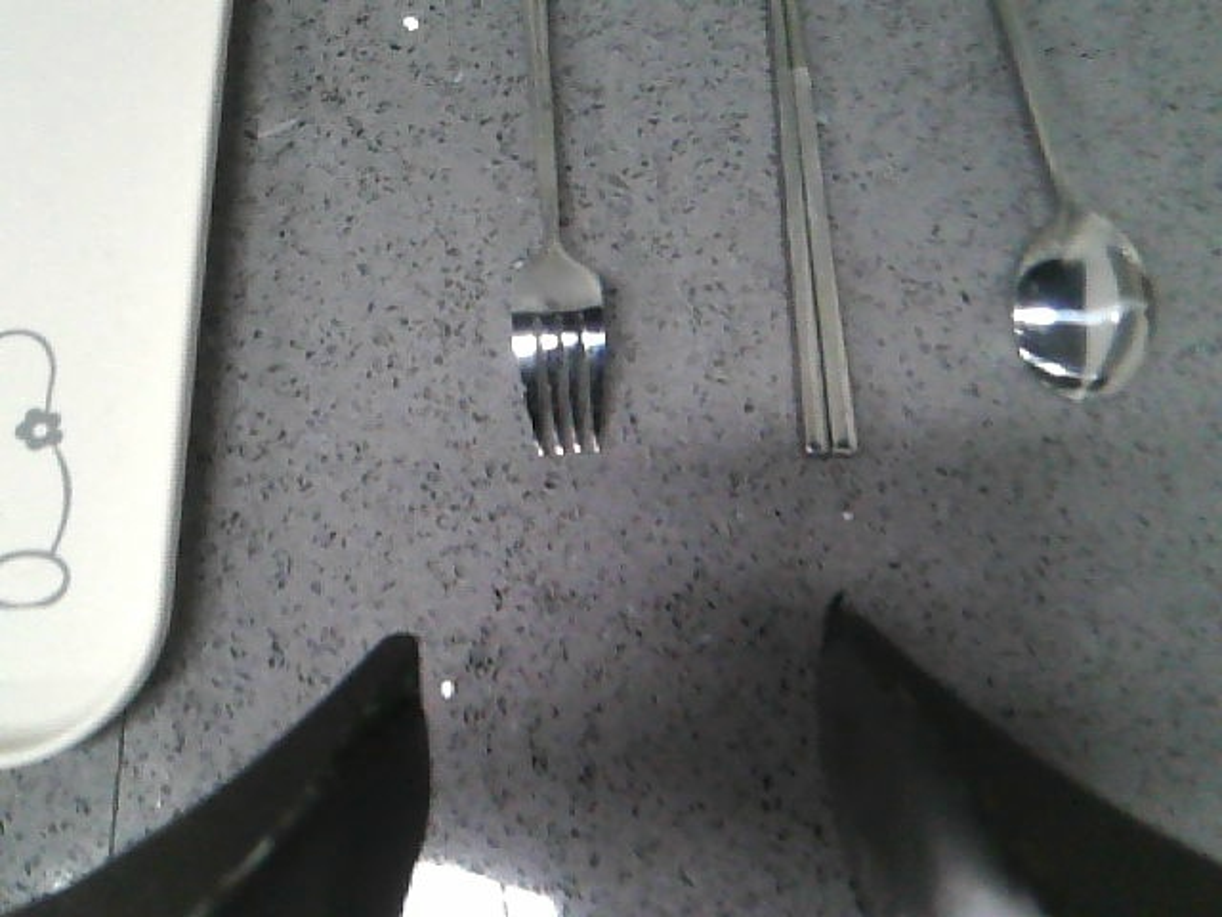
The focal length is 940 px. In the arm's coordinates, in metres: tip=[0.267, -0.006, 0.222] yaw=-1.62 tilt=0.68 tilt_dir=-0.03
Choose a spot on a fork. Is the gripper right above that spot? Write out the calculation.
Fork: at (558, 291)
Going straight down, the gripper lands at: (636, 722)
Error right in the image ≈ -0.016 m
Error up in the image ≈ 0.106 m
Image right, in the arm's axes = (cos(yaw), sin(yaw)) = (cos(-1.62), sin(-1.62)) = (-0.049, -0.999)
Image up, in the arm's axes = (-sin(yaw), cos(yaw)) = (0.999, -0.049)
Move = error right · image right + error up · image up = -0.016 · (-0.049, -0.999) + 0.106 · (0.999, -0.049) = (0.107, 0.011) m
Goal = tip + move = (0.267, -0.006) + (0.107, 0.011) = (0.374, 0.005) m
Length of the move = √(0.107² + 0.011²) = 0.108 m
Lined up (within 0.02 m)? 0.108 ≥ 0.02, so no
